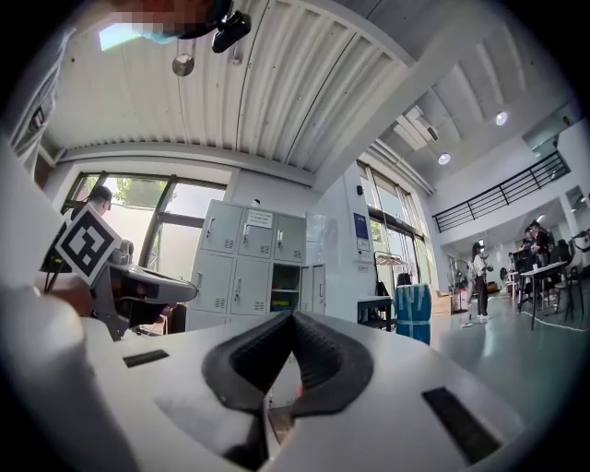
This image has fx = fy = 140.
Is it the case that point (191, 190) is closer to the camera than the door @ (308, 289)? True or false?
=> false
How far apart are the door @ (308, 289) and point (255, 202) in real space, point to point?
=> 0.89 m
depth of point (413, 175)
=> 3.99 m
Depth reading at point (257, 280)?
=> 1.02 m
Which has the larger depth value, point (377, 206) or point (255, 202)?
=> point (377, 206)
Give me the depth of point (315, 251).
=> 1.34 m
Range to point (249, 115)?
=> 1.23 m
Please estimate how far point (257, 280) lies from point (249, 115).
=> 1.75 m
